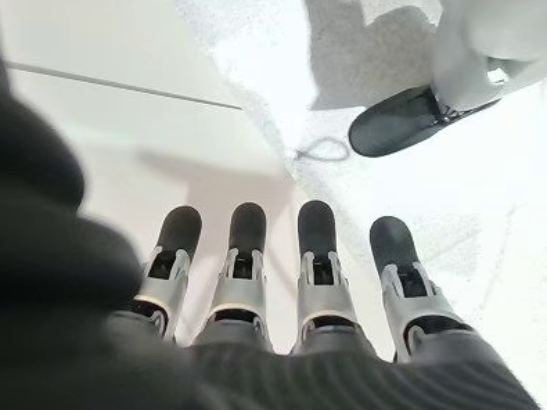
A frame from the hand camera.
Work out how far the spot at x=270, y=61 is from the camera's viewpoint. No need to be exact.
54cm
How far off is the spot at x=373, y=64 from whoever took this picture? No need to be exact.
52cm
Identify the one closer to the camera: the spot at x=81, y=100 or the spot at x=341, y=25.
The spot at x=81, y=100
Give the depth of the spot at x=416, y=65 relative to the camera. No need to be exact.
51cm
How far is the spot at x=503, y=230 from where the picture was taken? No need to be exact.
51cm
